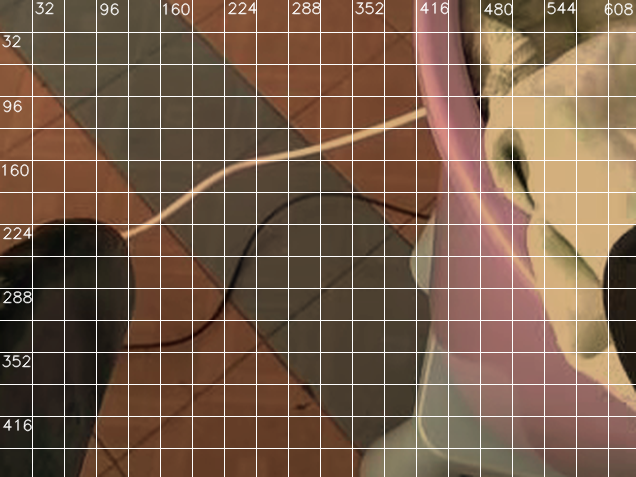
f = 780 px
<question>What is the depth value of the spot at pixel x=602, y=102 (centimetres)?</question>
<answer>19.2</answer>
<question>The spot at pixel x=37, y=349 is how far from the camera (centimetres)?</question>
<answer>7.2</answer>
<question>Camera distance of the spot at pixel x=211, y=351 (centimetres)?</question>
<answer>84.6</answer>
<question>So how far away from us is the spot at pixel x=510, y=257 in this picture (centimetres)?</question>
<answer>21.4</answer>
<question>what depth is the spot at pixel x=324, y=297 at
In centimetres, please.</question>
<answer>86.2</answer>
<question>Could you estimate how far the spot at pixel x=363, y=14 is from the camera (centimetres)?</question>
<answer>97.9</answer>
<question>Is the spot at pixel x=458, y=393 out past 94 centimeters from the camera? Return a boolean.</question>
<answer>False</answer>
